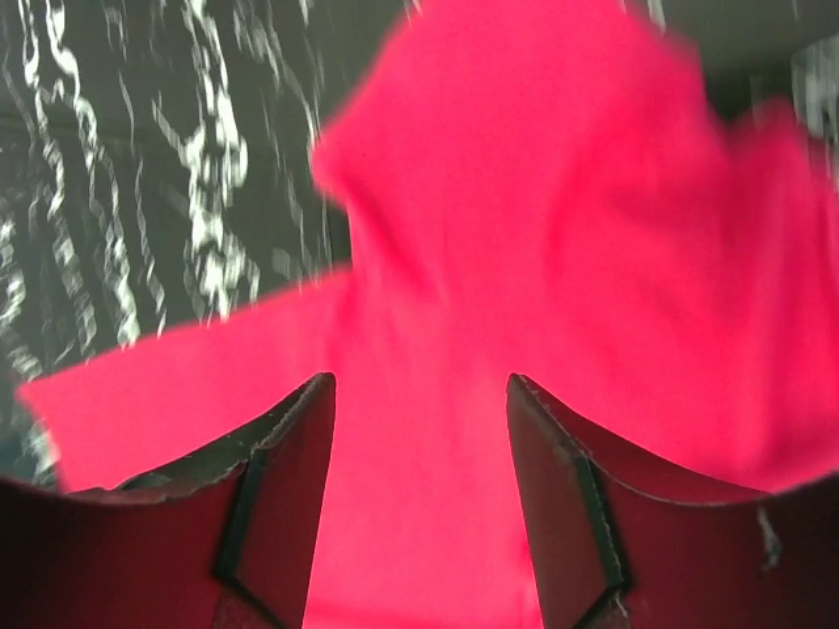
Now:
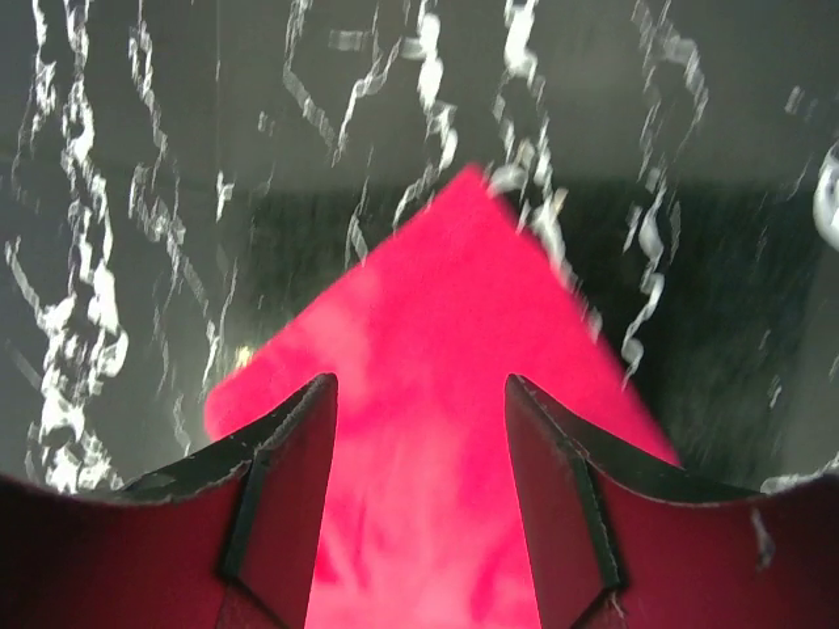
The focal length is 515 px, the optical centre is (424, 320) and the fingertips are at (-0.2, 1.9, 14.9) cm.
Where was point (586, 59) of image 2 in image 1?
out of view
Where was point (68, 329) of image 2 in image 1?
[203, 155]
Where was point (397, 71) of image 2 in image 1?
out of view
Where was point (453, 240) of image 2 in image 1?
out of view
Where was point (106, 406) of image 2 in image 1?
[240, 219]
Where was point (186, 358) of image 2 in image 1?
[292, 144]
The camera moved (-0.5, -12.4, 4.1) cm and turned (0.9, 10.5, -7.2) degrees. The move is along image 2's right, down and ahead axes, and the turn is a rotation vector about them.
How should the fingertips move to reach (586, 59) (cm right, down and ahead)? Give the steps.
Match in image 1: out of view, so can't triangulate
Estimated depth ≈ 17.3 cm
Right of the camera = (x - centre x) · depth / focal length = (586 - 424) · 17.3 / 515 = 5.4 cm
Down from the camera = (y - centre y) · depth / focal length = (59 - 320) · 17.3 / 515 = -8.8 cm
From the fingertips = (right, down, depth) - fingertips = (5.4, -8.8, 17.3) - (-0.2, 1.9, 14.9) = (5.6, -10.7, 2.4) cm
Between the fingers? no
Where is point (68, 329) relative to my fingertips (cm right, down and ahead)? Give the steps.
Match in image 1: (203, 155)
Lens distortion: small
Corrected for the turn = (203, 155) rotated by (-0.9, -10.5, 7.2) degrees = (108, 113)
Shift in y = 113 - 329 = -216 px
Pixels from centre = 113 - 320 = -207 px
Depth = (focal length · move down - pixels from centre · move ahead) / shift = (515 · (-12.4) - (-207) · 4.1) / (-216) = (-6386 - (-848.7)) / (-216) = -5537.3 / (-216) = 25.6 cm
Right of the camera ≈ -17.9 cm
Down from the camera ≈ 0.5 cm
From the fingertips = (right, down, depth) - fingertips = (-17.9, 0.5, 25.6) - (-0.2, 1.9, 14.9) = (-17.7, -1.4, 10.7) cm
Between the fingers? no
